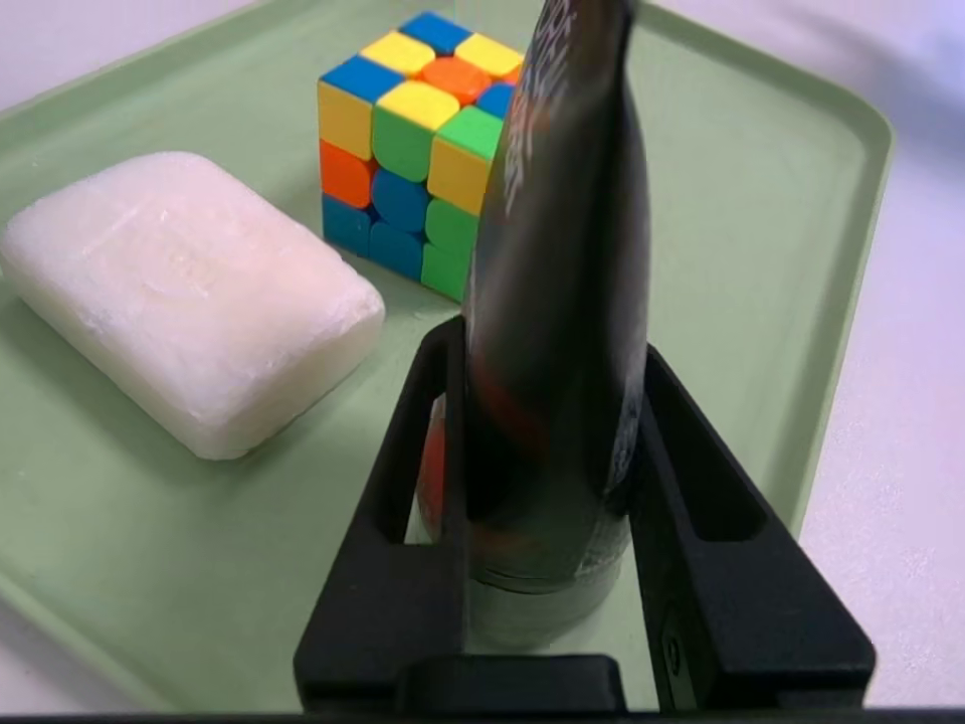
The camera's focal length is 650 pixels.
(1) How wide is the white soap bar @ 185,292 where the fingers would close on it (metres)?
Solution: 0.085 metres
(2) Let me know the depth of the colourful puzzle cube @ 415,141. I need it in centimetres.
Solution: 16.9 centimetres
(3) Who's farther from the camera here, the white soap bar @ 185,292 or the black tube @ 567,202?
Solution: the white soap bar
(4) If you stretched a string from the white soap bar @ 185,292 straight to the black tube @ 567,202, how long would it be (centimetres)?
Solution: 11.3 centimetres
